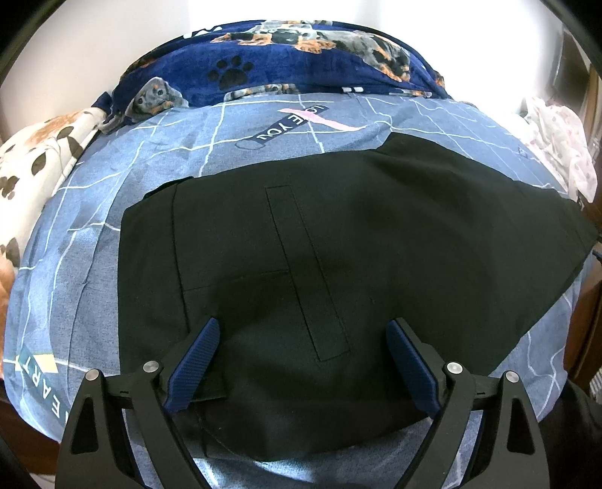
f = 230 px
Looking at pixel (370,89) and pixel (379,375), the one further back is pixel (370,89).
When pixel (237,266) and pixel (180,154) are compared by distance to the camera, the closer is pixel (237,266).
Looking at pixel (130,109) and pixel (252,243), what sits nearer the lens is pixel (252,243).
Seen from the camera, pixel (300,88) lies at a depth of 34.3 centimetres.
The distance separating pixel (379,375) and pixel (300,88) is roughly 44.0 centimetres.
